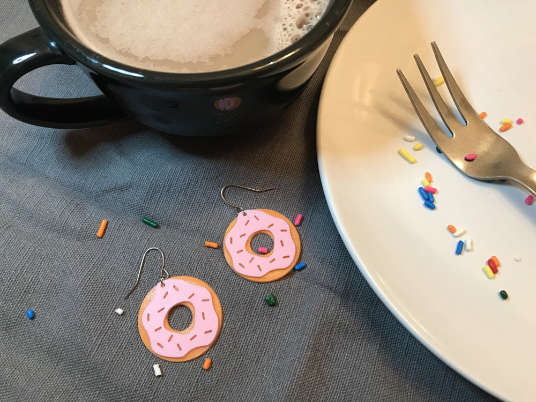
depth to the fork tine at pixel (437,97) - 23.4 cm
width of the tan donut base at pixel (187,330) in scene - 2.6 cm
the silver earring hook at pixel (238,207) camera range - 22.9 cm
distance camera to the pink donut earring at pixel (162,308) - 21.1 cm
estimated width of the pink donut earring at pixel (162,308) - 2.6 cm
